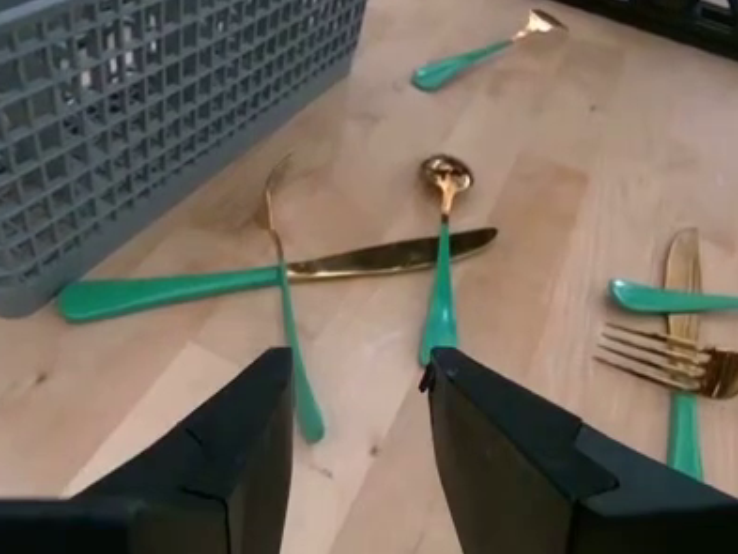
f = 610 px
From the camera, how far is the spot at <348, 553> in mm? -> 213
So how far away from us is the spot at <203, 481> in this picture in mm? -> 59
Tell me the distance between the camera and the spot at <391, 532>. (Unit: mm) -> 222
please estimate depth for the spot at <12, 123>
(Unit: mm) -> 200
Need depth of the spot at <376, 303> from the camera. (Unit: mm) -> 300
